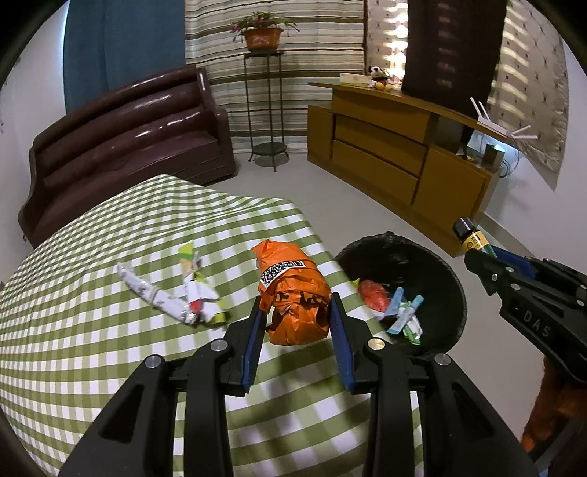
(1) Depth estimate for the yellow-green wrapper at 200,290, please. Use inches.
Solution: Close to 6.9 inches.
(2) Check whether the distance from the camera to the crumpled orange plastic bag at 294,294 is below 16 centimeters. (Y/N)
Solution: Y
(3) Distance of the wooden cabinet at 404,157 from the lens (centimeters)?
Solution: 99.4 centimeters from the camera.
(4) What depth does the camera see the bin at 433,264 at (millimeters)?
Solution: I'd say 332 millimeters.
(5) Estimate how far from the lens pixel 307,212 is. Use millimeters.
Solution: About 1261 millimeters.
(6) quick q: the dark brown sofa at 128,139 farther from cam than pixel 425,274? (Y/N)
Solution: Y
